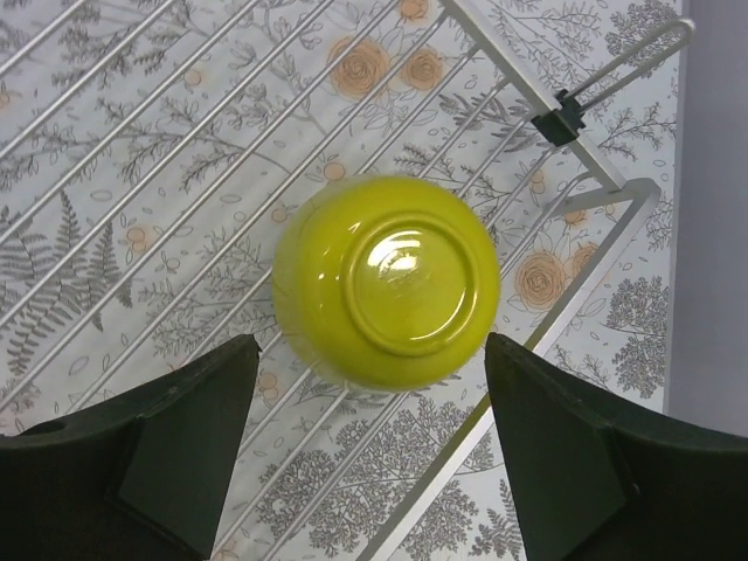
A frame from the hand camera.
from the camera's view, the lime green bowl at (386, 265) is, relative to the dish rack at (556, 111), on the left.
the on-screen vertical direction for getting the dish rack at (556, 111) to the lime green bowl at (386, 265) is down
